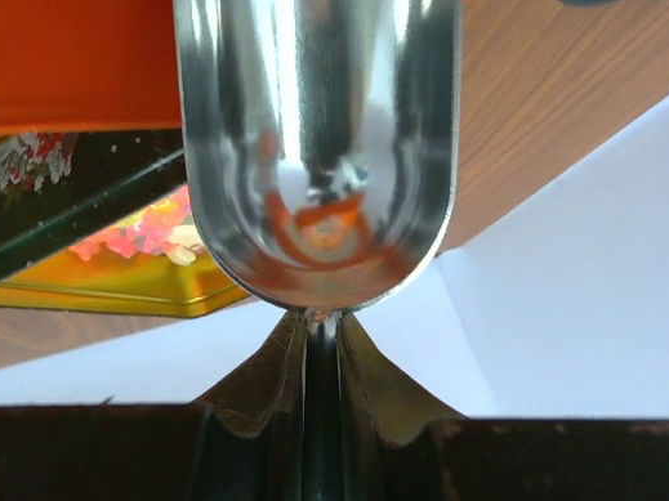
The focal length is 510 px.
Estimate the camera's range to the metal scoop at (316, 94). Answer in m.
0.119

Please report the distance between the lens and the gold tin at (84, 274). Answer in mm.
261

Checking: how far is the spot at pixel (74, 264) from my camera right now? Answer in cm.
25.7

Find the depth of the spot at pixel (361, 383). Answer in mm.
82

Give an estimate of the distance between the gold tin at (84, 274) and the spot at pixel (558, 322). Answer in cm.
51.3

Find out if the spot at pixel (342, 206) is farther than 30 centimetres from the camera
no

